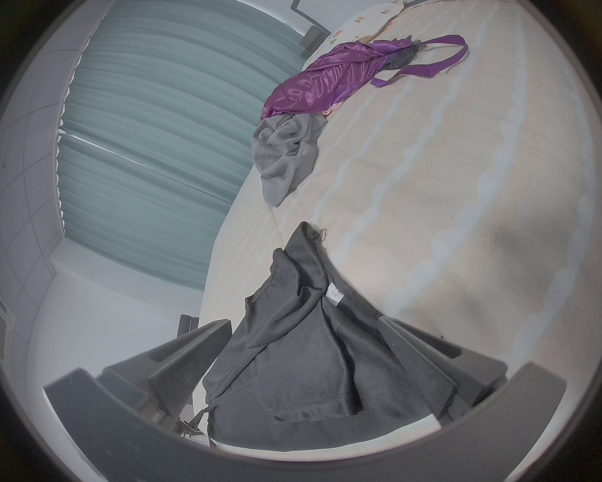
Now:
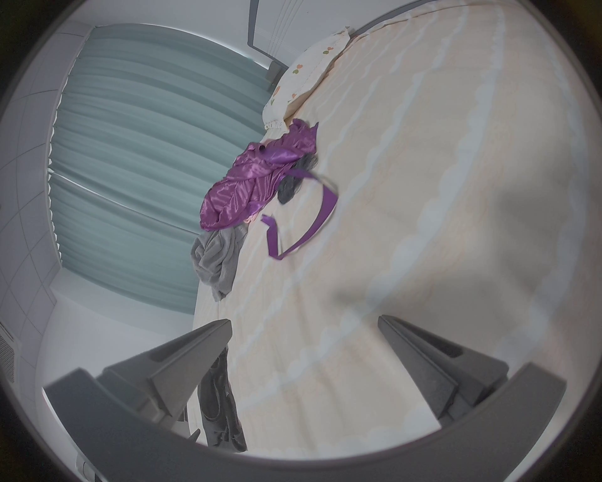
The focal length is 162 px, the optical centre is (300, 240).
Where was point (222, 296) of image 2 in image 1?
[289, 189]
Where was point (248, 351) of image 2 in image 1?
[416, 163]
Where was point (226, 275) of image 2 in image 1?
[308, 151]
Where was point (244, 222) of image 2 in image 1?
[322, 113]
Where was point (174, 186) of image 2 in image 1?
[197, 144]
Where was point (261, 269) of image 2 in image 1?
[391, 102]
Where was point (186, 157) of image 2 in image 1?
[213, 114]
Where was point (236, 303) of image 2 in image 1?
[340, 161]
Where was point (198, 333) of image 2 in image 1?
on the gripper
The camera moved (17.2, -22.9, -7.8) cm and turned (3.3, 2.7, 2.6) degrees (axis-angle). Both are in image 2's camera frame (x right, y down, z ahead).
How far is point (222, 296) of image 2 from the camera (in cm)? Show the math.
Match in image 1: (289, 189)
Lens distortion: too large to triangulate
Estimated depth ≈ 38.8 cm
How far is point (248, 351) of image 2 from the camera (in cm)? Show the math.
Match in image 1: (416, 163)
Lens distortion: too large to triangulate
Estimated depth ≈ 20.5 cm
